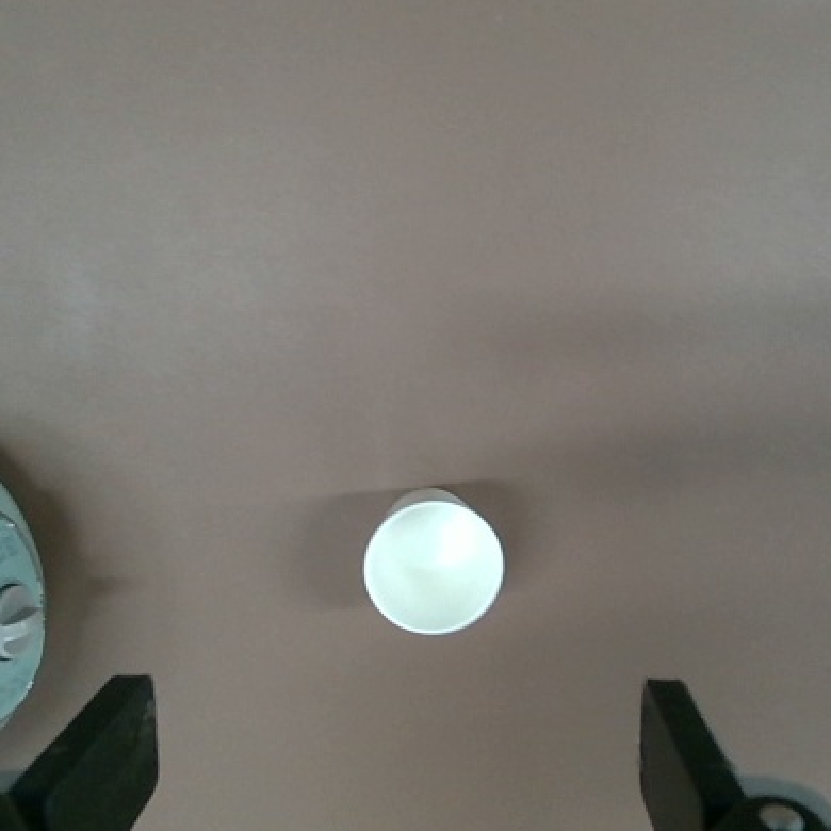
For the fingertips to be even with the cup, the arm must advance 36.5 centimetres.
